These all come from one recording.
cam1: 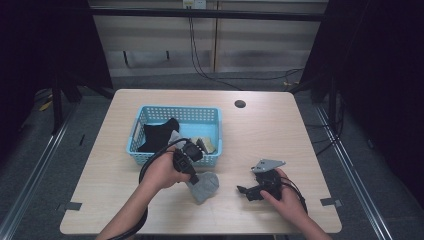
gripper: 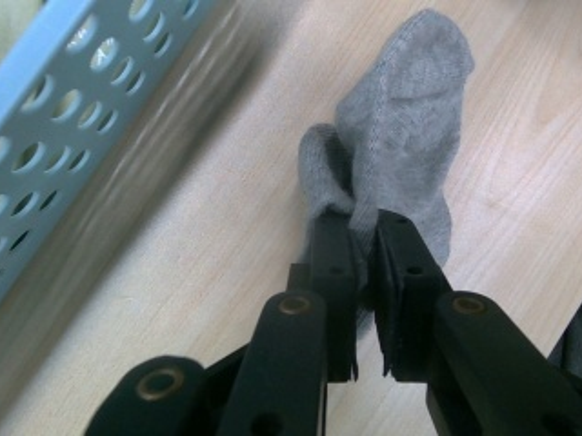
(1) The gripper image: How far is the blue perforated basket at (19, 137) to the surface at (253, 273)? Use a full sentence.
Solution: The 3D distance between the blue perforated basket at (19, 137) and the surface at (253, 273) comes to 94 millimeters.
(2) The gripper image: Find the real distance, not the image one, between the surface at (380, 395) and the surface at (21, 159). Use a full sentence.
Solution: Measured in 3D, the distance from the surface at (380, 395) to the surface at (21, 159) is 158 millimeters.
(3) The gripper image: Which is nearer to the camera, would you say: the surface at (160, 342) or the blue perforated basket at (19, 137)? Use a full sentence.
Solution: When the surface at (160, 342) and the blue perforated basket at (19, 137) are compared by distance to the camera, the closer is the blue perforated basket at (19, 137).
